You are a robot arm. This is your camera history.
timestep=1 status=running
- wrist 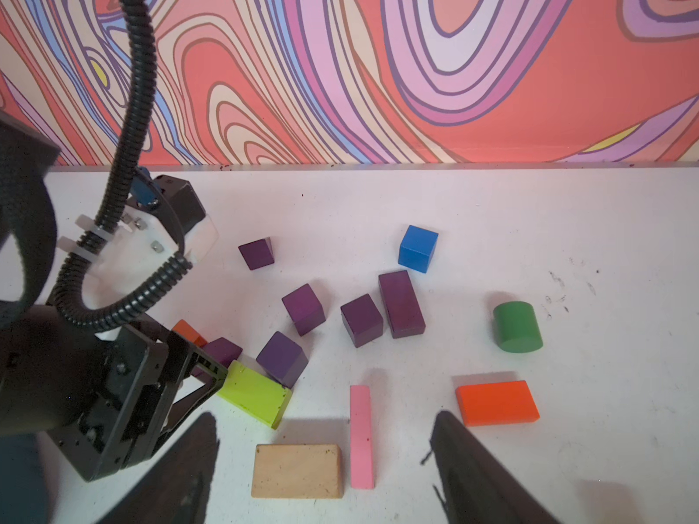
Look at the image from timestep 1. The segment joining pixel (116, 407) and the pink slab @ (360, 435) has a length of 15.3 centimetres.
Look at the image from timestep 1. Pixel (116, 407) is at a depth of 13.9 centimetres.
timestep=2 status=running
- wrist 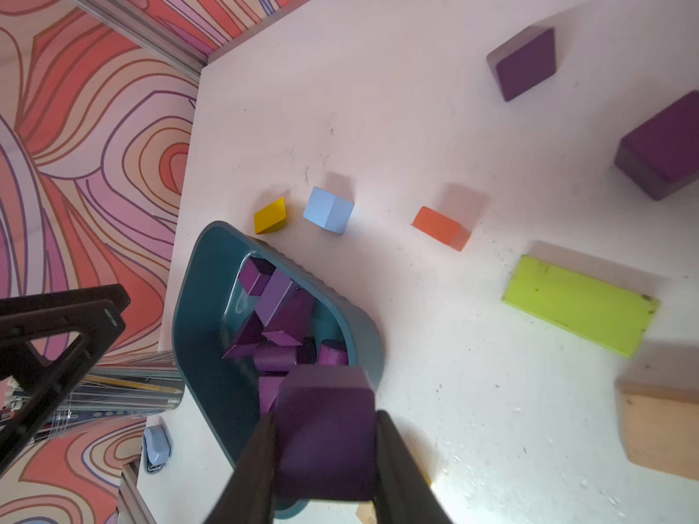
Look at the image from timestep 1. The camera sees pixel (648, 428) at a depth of 23.2 centimetres.
